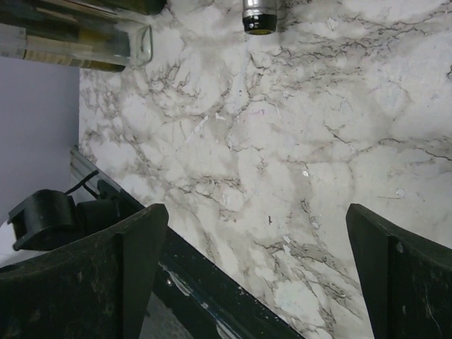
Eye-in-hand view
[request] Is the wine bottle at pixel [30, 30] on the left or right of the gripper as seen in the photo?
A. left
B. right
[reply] A
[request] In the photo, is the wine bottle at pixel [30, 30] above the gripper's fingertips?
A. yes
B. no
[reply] A
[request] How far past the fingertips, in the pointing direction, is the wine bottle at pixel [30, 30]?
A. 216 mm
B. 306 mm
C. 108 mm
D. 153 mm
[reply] B
